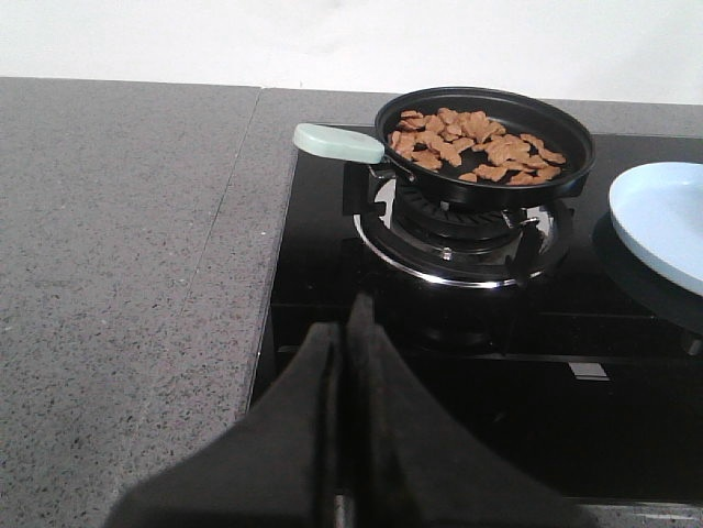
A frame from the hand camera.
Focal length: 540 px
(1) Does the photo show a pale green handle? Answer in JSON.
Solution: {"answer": true}
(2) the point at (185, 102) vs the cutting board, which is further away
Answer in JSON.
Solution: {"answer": null}
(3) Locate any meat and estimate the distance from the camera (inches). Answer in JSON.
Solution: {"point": [472, 140], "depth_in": 17.5}
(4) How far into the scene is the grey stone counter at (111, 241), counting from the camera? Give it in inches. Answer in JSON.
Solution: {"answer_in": 17.1}
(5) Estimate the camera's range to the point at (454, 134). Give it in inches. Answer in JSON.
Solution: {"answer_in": 17.4}
